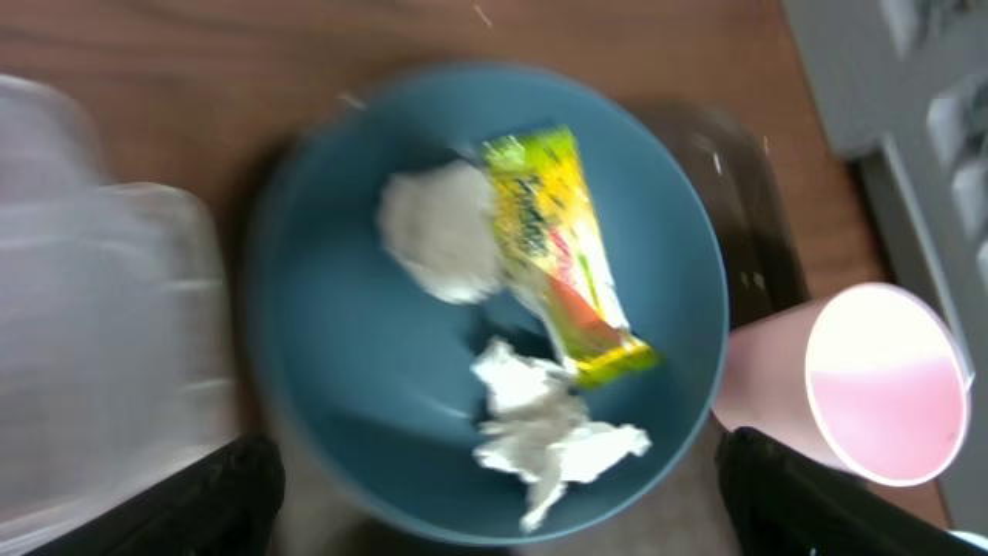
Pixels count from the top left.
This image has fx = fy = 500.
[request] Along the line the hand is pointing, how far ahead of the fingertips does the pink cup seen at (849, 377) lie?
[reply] Still 11.7 centimeters.
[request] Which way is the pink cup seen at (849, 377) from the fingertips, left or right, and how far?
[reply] I'd say 16.4 centimeters to the right.
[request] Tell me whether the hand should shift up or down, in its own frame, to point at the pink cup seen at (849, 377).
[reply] Go down.
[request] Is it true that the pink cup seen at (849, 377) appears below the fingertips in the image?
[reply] No.
